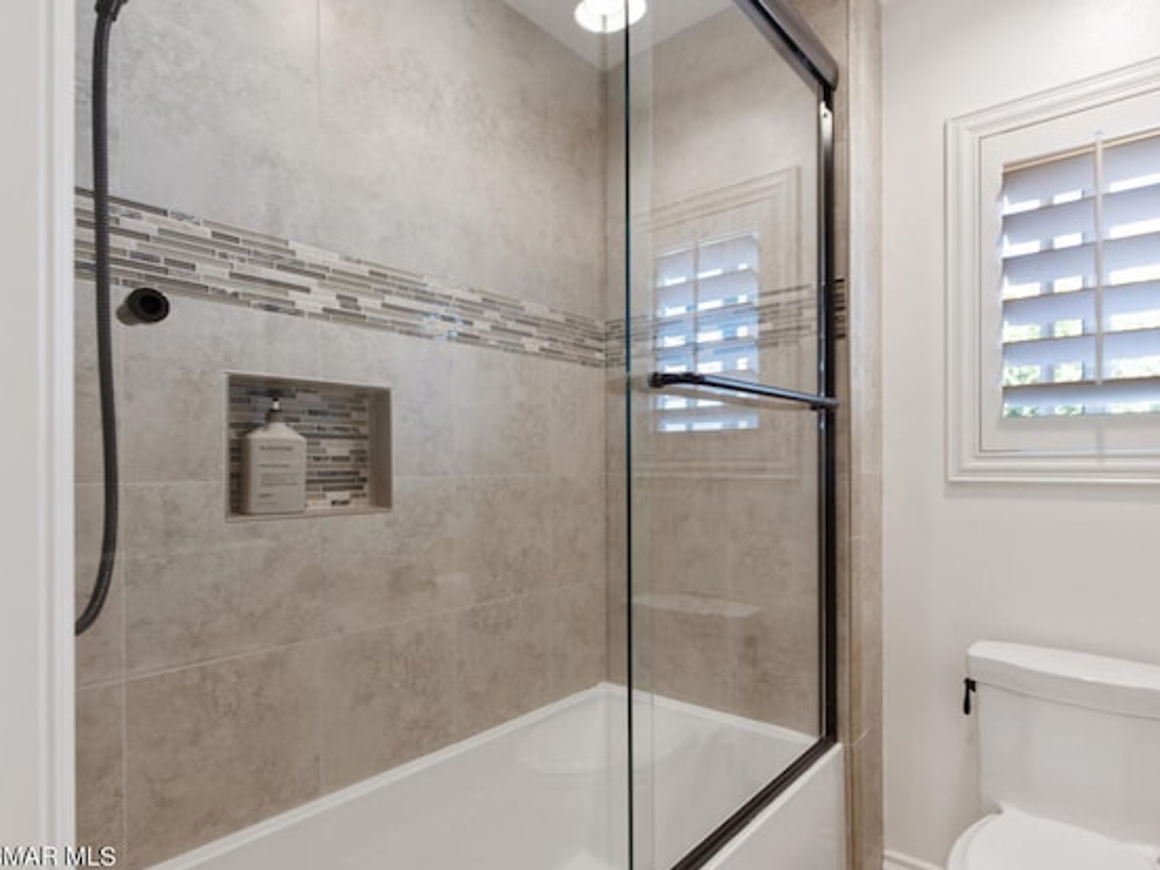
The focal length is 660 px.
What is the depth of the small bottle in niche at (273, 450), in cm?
125.4
